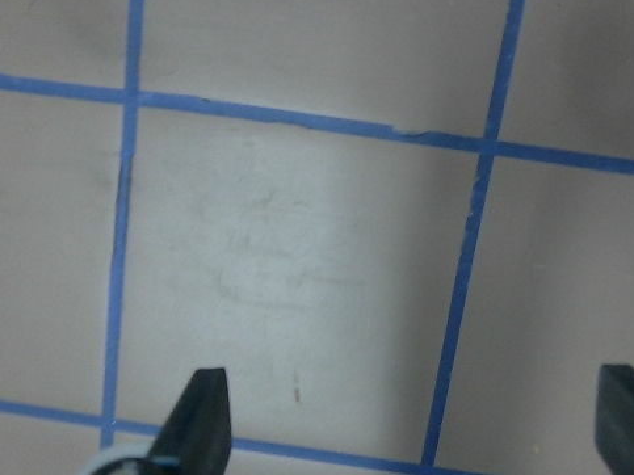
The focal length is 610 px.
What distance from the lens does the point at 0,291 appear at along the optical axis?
405mm

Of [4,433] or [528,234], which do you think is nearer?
[528,234]

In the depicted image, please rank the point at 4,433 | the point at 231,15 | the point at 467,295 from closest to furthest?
1. the point at 231,15
2. the point at 467,295
3. the point at 4,433

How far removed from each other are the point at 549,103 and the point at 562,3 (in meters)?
0.060

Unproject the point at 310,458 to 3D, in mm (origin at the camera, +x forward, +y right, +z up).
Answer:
(420, -4, -152)

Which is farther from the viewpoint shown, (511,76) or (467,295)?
(467,295)

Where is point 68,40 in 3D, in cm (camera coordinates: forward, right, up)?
(37.6, -14.8, 11.9)

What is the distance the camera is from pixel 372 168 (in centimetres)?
38.3

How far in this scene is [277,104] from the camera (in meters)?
0.380

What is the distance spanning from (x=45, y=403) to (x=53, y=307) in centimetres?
6.7

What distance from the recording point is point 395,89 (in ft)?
1.228

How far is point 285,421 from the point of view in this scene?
1.360ft

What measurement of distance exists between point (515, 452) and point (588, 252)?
0.147 metres

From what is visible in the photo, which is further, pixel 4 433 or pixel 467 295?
pixel 4 433

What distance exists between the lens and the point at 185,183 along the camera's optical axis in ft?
1.277

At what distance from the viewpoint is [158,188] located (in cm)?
39.1

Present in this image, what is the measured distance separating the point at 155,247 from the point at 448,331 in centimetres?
19.8

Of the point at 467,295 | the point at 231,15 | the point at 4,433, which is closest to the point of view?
the point at 231,15

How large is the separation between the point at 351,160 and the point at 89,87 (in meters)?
0.166

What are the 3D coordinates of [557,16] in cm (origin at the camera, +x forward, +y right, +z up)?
(36.3, 14.7, 13.6)

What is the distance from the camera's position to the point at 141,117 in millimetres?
386

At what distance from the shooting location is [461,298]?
396 mm

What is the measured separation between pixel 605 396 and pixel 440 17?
29.0 cm
